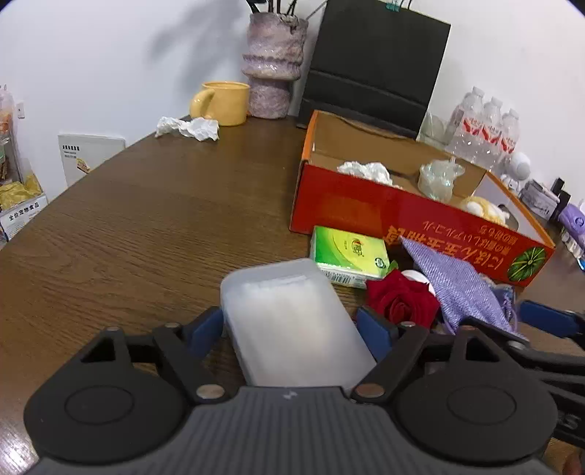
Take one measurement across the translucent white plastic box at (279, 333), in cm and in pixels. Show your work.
True size ≈ 5.9 cm
Opposite edges: (234, 349), (346, 310)
Apparent size = √((346 − 234)² + (349 − 310)²) = 119 px
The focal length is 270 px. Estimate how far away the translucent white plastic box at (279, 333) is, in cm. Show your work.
Distance from the camera = focal length × true size / apparent size = 270 × 5.9 / 119 = 13.4 cm
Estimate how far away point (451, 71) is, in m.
0.481
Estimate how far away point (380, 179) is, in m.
0.344
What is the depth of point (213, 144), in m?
0.398
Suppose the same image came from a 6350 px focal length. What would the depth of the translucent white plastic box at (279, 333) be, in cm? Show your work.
Distance from the camera = focal length × true size / apparent size = 6350 × 5.9 / 119 = 314.8 cm
